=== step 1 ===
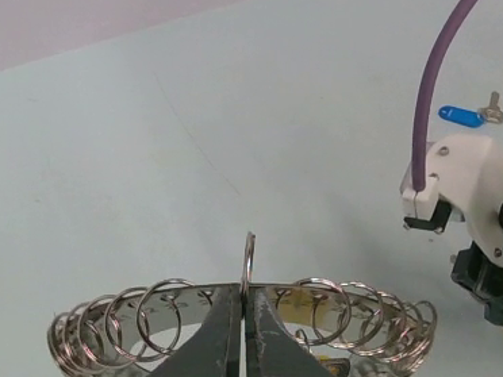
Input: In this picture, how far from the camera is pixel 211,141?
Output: 566 millimetres.
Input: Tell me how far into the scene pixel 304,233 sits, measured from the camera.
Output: 483 millimetres.
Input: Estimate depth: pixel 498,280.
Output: 304 millimetres.
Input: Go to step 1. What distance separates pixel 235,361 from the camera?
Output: 94 millimetres.
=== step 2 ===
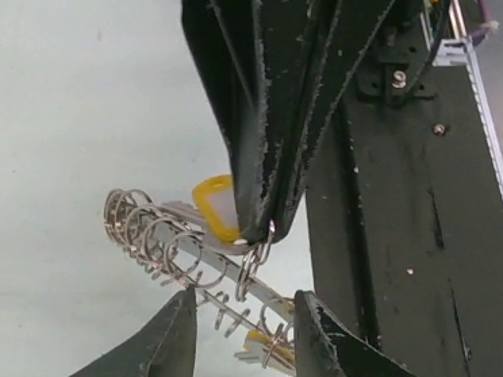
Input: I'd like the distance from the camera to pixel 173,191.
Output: 398 millimetres.
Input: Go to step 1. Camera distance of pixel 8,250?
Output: 475 millimetres.
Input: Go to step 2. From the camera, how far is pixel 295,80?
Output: 132 millimetres.
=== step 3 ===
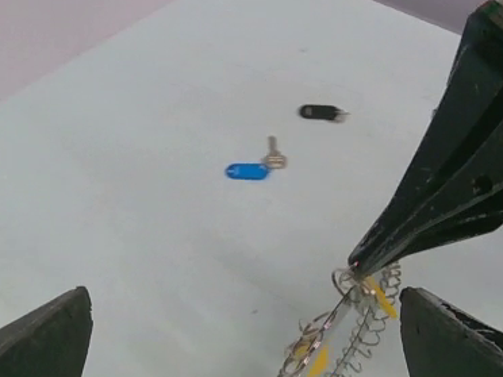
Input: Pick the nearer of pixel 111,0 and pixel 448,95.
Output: Pixel 448,95.
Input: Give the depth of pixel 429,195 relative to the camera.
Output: 236 millimetres.
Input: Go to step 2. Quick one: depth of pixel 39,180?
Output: 391 millimetres.
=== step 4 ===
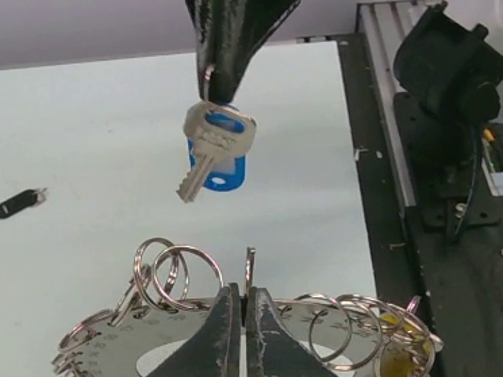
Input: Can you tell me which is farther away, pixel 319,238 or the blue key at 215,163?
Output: Pixel 319,238.
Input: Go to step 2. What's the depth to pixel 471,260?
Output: 393 millimetres.
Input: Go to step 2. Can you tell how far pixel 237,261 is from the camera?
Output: 185 millimetres.
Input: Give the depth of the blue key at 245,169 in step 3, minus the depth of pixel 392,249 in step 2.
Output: 204 millimetres.
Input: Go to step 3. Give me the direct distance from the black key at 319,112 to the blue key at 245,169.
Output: 130 millimetres.
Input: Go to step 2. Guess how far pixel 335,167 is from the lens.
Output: 432 millimetres.
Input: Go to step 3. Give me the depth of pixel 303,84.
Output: 701 millimetres.
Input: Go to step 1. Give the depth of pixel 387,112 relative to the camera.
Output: 591 millimetres.
